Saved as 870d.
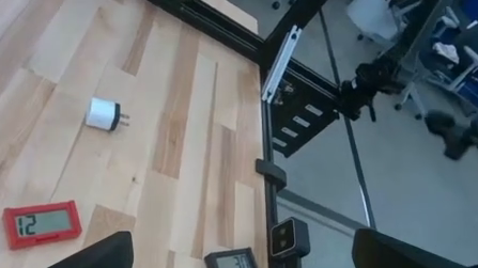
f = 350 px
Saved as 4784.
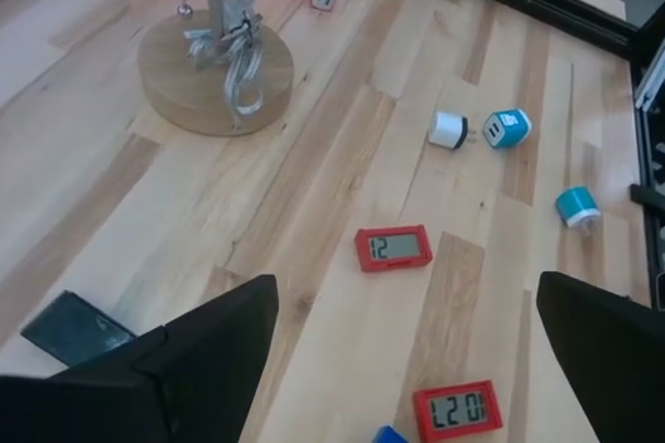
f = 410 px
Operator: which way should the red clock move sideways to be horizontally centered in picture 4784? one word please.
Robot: left
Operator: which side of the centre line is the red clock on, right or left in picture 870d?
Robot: left
